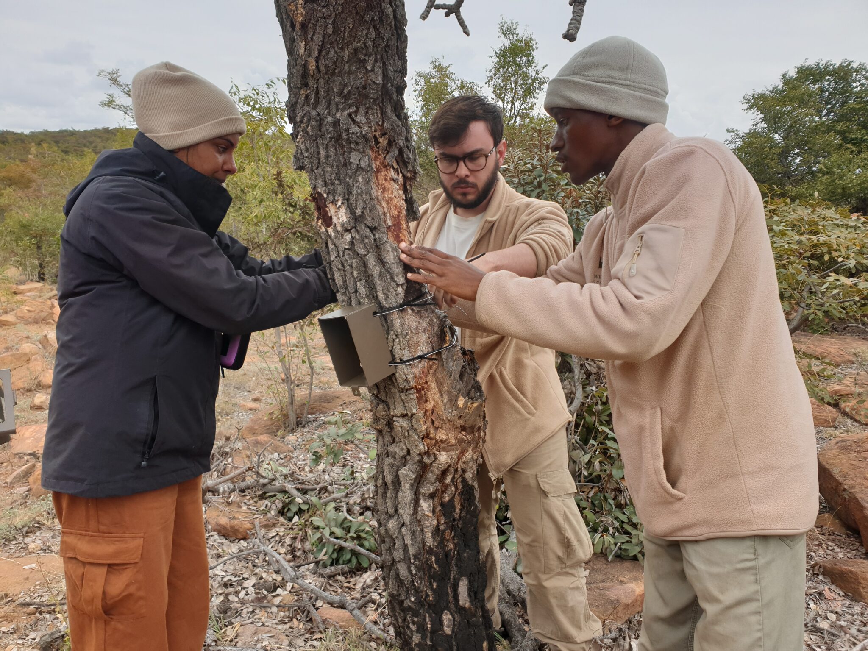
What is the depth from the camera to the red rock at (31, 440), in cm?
531.2
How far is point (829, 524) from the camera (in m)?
3.533
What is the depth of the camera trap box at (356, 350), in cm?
163.6
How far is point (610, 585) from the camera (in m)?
2.760
